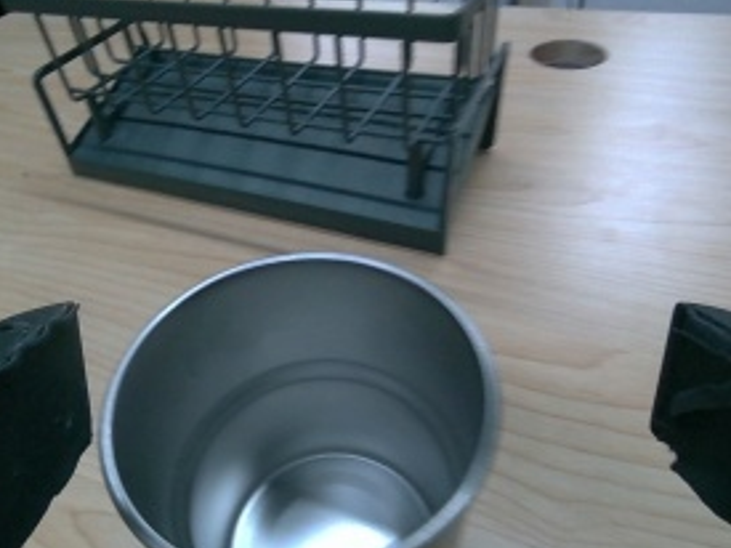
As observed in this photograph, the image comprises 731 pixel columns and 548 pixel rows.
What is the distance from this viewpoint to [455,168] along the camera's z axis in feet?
0.838

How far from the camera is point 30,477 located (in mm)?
69

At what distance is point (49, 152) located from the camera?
0.358 meters

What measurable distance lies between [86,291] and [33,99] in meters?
0.243

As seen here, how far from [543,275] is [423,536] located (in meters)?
0.177

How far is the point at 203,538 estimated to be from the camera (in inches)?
6.05

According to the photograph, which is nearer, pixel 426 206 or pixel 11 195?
pixel 426 206

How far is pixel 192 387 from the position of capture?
0.148 meters

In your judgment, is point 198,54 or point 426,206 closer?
point 426,206

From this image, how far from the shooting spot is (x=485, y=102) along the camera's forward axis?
0.286 metres

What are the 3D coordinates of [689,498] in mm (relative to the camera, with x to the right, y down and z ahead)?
(97, 67, 179)

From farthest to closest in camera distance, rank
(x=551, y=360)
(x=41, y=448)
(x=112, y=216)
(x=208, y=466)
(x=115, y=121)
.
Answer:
1. (x=115, y=121)
2. (x=112, y=216)
3. (x=551, y=360)
4. (x=208, y=466)
5. (x=41, y=448)

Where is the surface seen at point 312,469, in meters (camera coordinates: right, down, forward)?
(-0.017, 0.062, 0.182)

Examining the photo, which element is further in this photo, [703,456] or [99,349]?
[99,349]

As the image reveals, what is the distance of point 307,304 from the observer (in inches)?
6.02

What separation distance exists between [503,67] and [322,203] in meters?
0.113

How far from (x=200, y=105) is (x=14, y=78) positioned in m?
0.239

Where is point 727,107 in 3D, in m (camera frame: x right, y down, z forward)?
(0.203, -0.094, 0.343)

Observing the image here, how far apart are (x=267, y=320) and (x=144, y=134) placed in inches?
8.46

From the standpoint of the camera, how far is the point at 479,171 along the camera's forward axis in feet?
1.022

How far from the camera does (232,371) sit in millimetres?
157

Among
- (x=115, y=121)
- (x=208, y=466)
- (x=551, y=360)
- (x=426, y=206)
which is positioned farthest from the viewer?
(x=115, y=121)

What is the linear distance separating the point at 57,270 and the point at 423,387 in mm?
208
